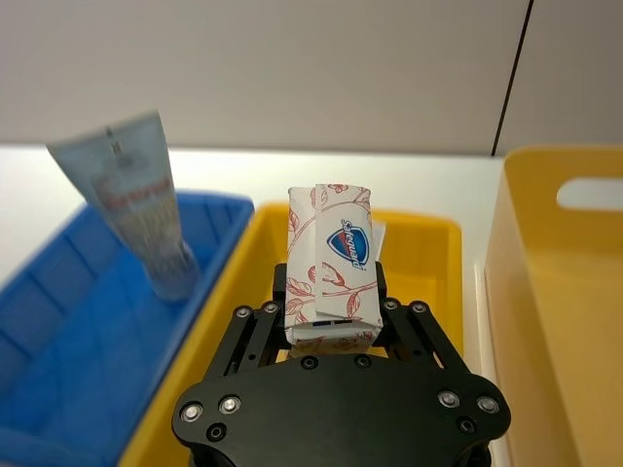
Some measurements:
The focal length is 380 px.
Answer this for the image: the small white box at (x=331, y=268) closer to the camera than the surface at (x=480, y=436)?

no

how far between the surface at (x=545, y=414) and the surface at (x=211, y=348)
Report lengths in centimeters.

That's roughly 20.3 cm.

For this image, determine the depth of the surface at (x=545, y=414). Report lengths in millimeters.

Somewhere near 187 mm.

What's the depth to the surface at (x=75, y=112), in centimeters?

56.2 cm from the camera.

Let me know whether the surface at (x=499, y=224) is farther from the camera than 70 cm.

no

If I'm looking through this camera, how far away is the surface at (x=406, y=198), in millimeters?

It's roughly 459 mm from the lens.

